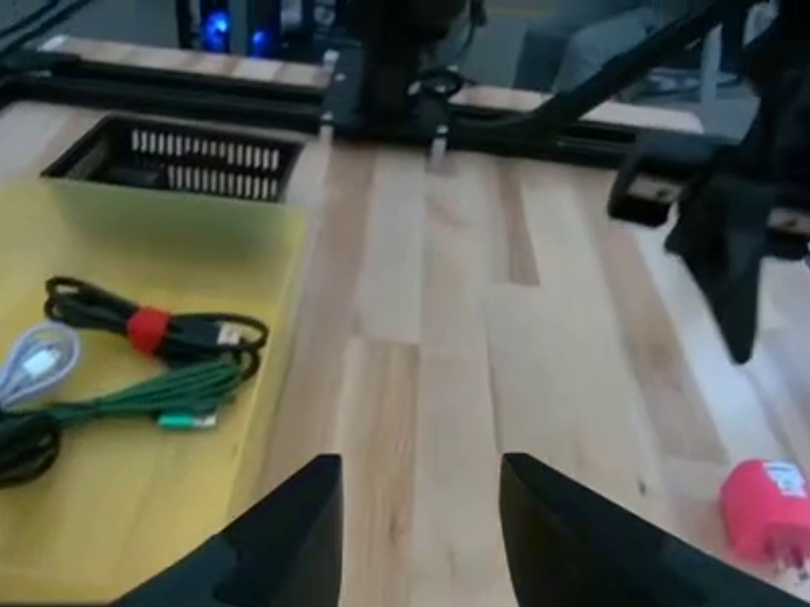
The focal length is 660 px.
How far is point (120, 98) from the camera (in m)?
0.632
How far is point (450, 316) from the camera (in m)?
0.442
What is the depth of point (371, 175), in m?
0.583
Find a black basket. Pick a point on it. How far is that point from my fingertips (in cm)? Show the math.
Where the fingertips would meet: pixel (429, 485), depth ≈ 11.0 cm
Black basket: pixel (136, 152), depth ≈ 48.6 cm
Ahead = object depth - fingertip depth = 48.6 - 11.0 = 37.6 cm
Right of the fingertips ≈ -18.3 cm
Down from the fingertips ≈ -18.2 cm
Total distance = √(ahead² + right² + down²) = √(37.6² + (-18.3)² + (-18.2)²) = 45.6 cm
